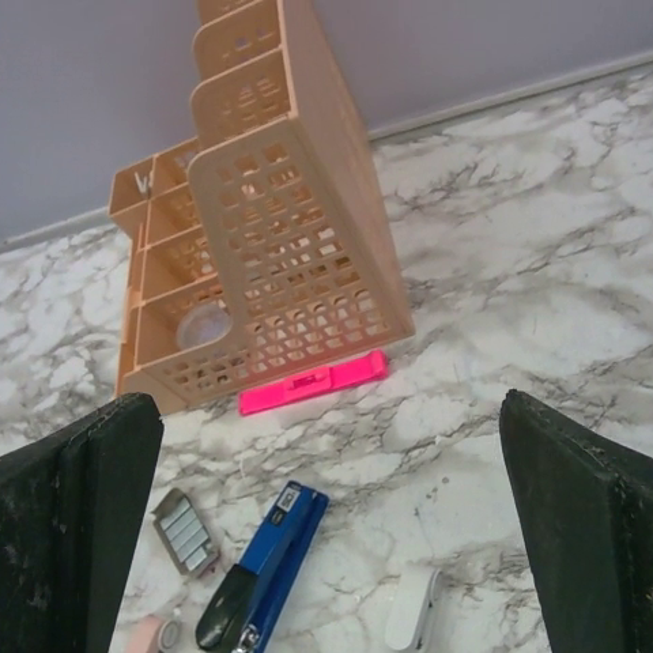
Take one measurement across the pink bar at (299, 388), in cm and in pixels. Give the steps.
Physical size: about 15.9 cm
Opposite edges: (240, 407), (387, 361)
Apparent size = sqrt((387 - 240)^2 + (407 - 361)^2) = 154 px
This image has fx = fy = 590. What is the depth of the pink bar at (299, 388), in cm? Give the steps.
Distance = focal length * physical size / apparent size = 590 * 15.9 / 154 = 60.9 cm
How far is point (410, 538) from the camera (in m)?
0.48
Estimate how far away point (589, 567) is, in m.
0.09
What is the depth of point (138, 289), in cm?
67.4
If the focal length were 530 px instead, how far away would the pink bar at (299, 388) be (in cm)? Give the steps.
Distance = focal length * physical size / apparent size = 530 * 15.9 / 154 = 54.7 cm
